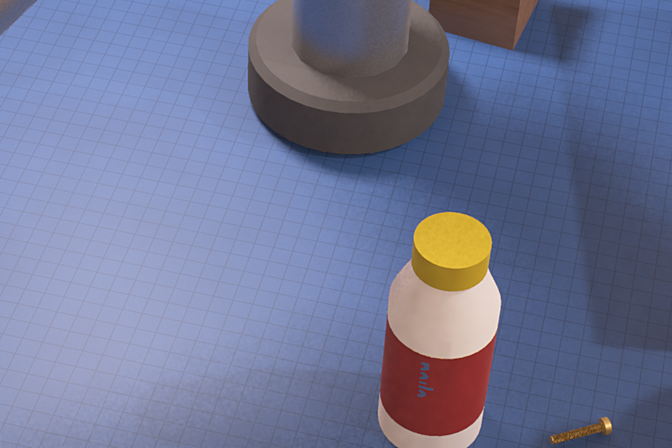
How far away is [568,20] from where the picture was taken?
3.026 feet

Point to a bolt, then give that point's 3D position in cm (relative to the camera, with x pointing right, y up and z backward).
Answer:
(583, 431), at (10.5, -8.8, -71.8)

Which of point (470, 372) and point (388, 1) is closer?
point (470, 372)

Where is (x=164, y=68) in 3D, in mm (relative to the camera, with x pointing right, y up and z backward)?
(-89, 81, -880)

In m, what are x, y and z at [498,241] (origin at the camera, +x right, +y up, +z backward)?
(0.077, -0.008, -0.802)

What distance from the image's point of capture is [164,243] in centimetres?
79.2

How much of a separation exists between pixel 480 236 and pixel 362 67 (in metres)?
0.195

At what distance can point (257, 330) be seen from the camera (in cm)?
75.7

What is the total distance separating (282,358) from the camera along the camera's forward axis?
2.449 feet

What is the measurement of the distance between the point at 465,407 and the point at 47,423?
177 mm

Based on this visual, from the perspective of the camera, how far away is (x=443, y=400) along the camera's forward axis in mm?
684

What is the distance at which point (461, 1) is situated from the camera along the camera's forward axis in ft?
2.929

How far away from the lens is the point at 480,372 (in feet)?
2.236

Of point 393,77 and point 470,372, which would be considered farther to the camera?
point 393,77

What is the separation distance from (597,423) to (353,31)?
22.1 cm

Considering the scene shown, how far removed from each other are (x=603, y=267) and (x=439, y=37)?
14.8cm

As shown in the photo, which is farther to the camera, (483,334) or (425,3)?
(425,3)

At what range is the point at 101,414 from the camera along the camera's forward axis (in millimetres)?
720
